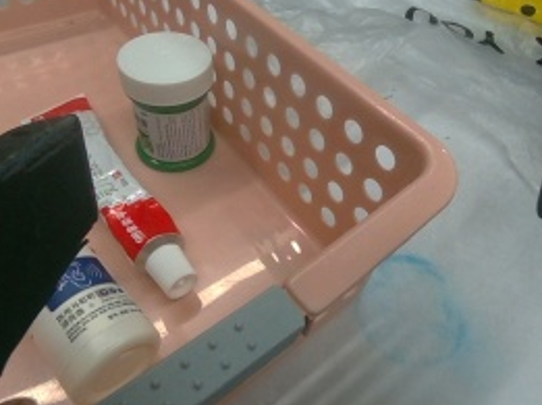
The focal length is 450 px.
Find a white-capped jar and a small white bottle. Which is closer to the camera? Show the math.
White-capped jar: pixel (165, 59), depth ≈ 19.3 cm
Small white bottle: pixel (94, 335), depth ≈ 13.6 cm
Compare the depths: 13.6 < 19.3
Answer: small white bottle
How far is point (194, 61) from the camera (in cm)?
19.3
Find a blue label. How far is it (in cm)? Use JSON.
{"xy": [86, 275], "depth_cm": 14.9}
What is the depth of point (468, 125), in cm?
26.7
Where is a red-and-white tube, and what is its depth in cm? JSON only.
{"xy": [138, 217], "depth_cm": 18.1}
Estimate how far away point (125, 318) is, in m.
0.141
